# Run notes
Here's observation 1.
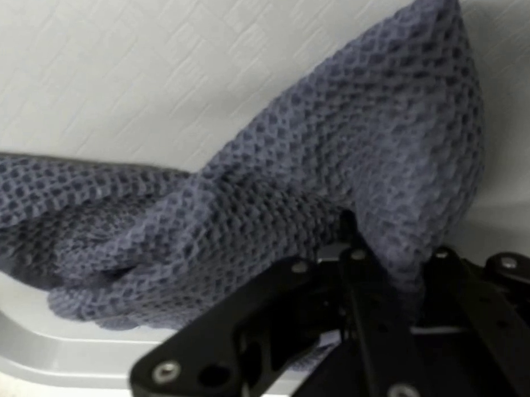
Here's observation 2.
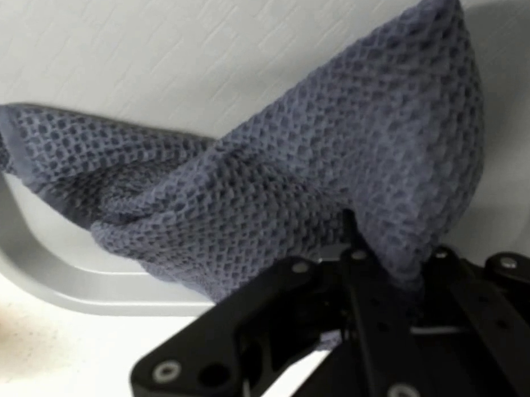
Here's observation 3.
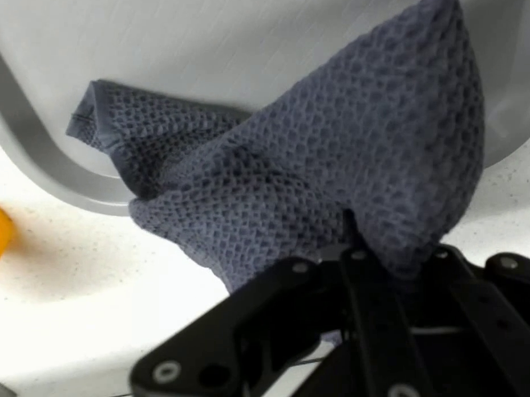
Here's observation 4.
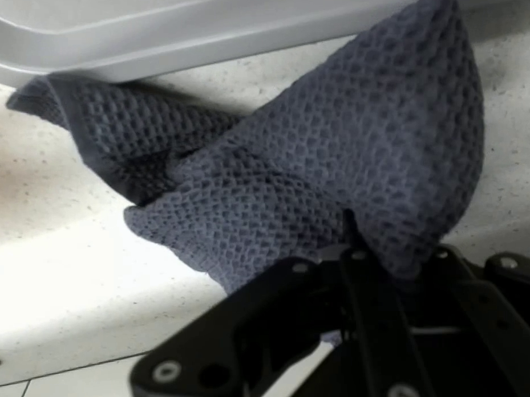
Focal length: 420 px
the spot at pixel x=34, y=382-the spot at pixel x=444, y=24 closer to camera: spot at pixel x=444, y=24
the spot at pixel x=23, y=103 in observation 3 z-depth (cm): 24.2
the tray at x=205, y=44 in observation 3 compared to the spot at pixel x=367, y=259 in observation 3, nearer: spot at pixel x=367, y=259 in observation 3
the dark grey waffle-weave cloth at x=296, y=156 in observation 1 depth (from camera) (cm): 13.6
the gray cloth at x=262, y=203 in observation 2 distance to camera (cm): 16.1
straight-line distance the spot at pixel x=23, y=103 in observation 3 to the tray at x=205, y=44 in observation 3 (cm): 10.9
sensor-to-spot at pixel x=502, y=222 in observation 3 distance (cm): 28.6
